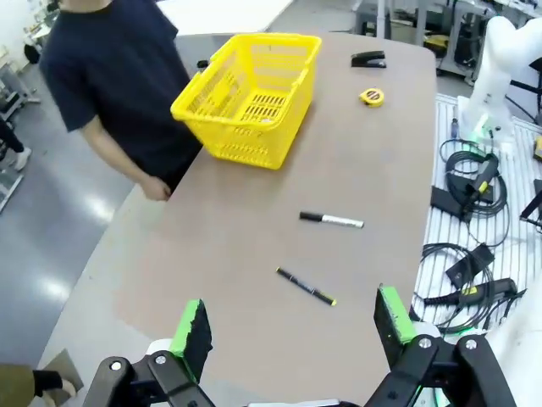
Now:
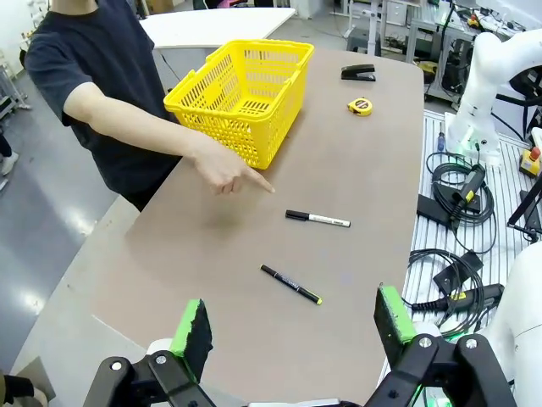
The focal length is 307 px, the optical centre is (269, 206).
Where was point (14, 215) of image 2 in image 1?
[32, 210]
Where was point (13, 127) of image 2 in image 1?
[24, 122]
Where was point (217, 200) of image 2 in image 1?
[231, 203]
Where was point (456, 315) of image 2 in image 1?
[467, 309]
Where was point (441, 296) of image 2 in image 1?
[453, 290]
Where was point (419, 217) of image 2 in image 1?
[433, 209]
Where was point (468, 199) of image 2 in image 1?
[482, 190]
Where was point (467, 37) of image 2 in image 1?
[478, 11]
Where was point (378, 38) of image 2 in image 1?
[388, 12]
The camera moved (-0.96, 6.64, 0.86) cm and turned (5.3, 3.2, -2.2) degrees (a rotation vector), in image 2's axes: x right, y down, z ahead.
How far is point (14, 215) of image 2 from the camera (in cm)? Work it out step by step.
Same point in image 1: (32, 210)
Lens distortion: too large to triangulate
Estimated depth ≈ 201.1 cm
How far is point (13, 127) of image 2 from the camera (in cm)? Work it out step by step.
Same point in image 1: (24, 122)
Lens distortion: too large to triangulate
Estimated depth ≈ 294.1 cm
